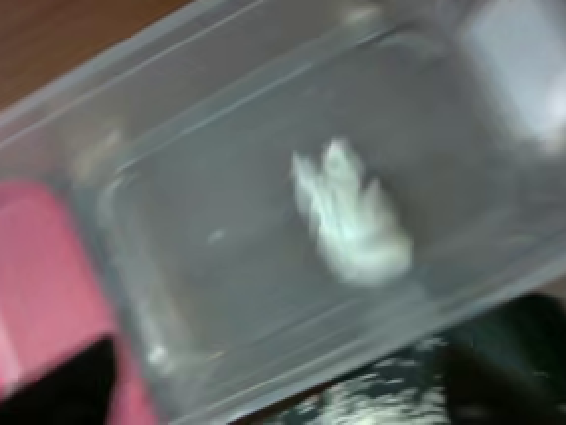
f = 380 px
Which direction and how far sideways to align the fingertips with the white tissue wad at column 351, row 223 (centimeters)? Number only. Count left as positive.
-5.0
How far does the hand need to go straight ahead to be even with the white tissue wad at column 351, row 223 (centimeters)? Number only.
16.6
